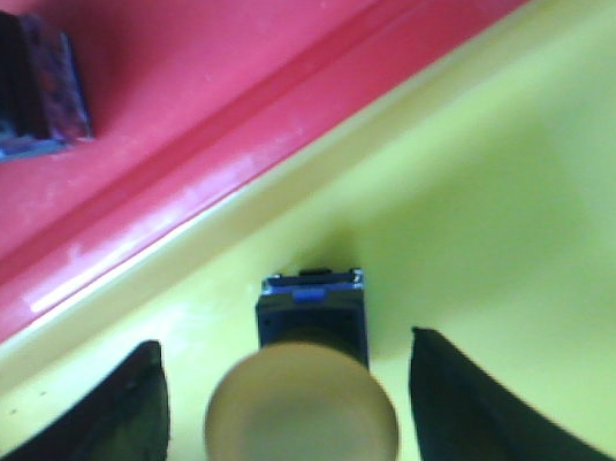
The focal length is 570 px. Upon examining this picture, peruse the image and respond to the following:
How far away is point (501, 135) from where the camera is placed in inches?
6.67

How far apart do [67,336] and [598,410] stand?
0.547 ft

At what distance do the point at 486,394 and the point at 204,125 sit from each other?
0.379 feet

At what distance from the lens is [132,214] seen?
0.148 m

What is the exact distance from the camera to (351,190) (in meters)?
0.175

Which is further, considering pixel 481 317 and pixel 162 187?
pixel 481 317

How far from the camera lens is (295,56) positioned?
16.7 cm

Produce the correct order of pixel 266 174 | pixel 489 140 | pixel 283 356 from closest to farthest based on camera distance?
1. pixel 283 356
2. pixel 266 174
3. pixel 489 140

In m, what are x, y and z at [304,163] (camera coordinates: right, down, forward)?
(-0.001, -0.017, 0.148)

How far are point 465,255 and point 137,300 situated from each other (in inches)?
4.09

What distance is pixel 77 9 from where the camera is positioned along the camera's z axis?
16.9cm

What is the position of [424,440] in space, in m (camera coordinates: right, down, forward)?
(0.022, 0.039, 0.108)

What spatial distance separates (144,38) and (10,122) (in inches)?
2.03

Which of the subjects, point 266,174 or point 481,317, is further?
point 481,317

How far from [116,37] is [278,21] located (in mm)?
49

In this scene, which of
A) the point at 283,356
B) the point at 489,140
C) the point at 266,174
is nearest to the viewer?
the point at 283,356

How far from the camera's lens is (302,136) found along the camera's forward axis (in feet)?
0.465

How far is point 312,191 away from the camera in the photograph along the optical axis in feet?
0.570

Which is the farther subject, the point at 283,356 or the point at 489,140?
the point at 489,140

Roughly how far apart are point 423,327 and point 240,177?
0.078 meters

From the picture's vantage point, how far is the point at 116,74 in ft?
0.563

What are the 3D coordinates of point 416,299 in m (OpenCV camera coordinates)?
(0.034, 0.022, 0.180)

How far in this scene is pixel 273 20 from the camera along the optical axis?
0.166 meters
